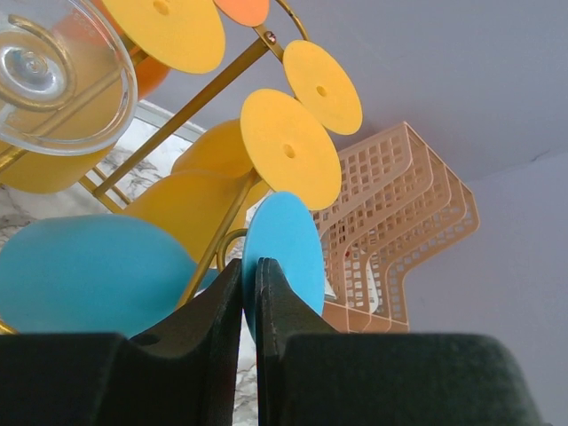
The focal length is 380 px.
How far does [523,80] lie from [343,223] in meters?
0.367

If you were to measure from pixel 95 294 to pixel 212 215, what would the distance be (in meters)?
0.102

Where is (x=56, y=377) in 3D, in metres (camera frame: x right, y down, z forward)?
(-0.019, 0.013, 0.030)

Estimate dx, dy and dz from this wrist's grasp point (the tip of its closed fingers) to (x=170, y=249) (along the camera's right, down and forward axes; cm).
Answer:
(-4.4, -0.2, 4.4)

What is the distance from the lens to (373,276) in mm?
835

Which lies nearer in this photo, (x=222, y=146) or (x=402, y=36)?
(x=222, y=146)

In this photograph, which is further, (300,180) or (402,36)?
(402,36)

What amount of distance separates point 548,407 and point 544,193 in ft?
1.428

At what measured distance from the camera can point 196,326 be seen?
0.261 ft

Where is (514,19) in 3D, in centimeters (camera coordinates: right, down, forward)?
(29.3, -24.6, 49.9)

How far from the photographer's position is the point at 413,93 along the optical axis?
0.616 meters

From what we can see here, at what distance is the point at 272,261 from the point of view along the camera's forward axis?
135 mm

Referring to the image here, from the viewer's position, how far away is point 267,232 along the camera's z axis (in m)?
0.157

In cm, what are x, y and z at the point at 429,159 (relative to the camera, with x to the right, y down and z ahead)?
(24.5, -9.1, 66.0)

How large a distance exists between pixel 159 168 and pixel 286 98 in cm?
38.8

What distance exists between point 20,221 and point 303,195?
36.0 centimetres

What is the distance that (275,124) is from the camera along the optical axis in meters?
0.214

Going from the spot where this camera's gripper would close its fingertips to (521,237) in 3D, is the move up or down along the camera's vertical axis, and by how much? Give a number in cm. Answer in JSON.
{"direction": "down", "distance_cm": 3.3}

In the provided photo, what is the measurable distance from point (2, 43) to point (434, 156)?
68.5 centimetres

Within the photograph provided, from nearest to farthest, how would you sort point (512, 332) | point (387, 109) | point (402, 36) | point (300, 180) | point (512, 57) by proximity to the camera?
1. point (300, 180)
2. point (402, 36)
3. point (512, 57)
4. point (387, 109)
5. point (512, 332)

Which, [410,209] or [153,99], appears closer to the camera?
[153,99]

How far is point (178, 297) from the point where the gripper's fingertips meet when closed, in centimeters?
5.6

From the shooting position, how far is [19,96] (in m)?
0.120

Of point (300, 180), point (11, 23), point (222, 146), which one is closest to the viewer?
point (11, 23)

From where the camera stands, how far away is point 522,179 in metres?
0.886

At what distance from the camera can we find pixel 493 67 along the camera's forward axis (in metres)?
0.576

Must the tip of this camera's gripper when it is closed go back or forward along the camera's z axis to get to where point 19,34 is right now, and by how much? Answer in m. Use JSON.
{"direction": "back", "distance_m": 0.026}
